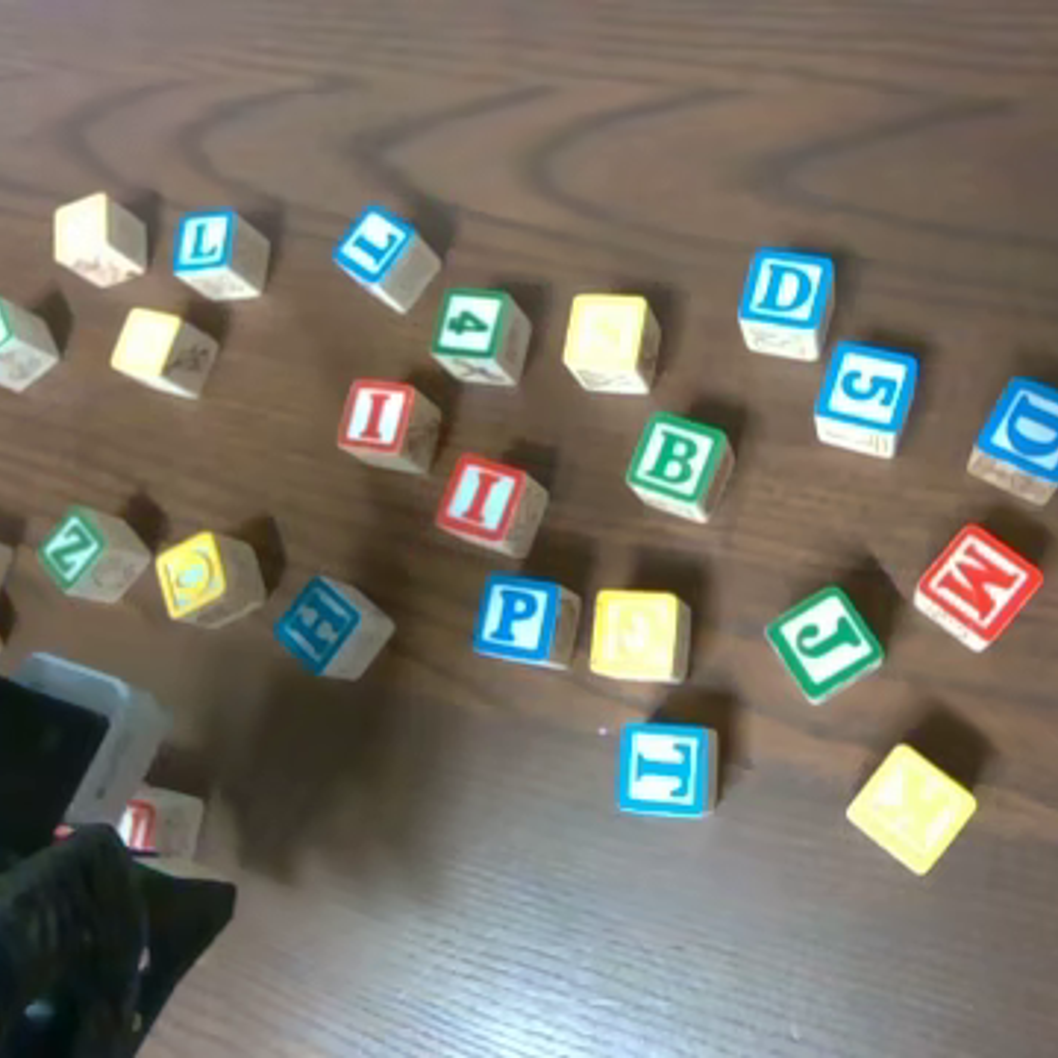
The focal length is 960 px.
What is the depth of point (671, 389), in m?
0.40
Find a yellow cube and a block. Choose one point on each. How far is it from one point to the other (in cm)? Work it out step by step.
Yellow cube: at (912, 806), depth: about 30.6 cm
Block: at (980, 586), depth: about 31.5 cm
Difference in the image plane: about 7.5 cm
Depth difference = 31.5 - 30.6 = 0.9 cm
Total distance = sqrt(difference in the image plane^2 + depth difference^2) = sqrt(7.5^2 + 0.9^2) = 7.6 cm
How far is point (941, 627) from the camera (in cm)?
34.4
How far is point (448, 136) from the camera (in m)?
0.46
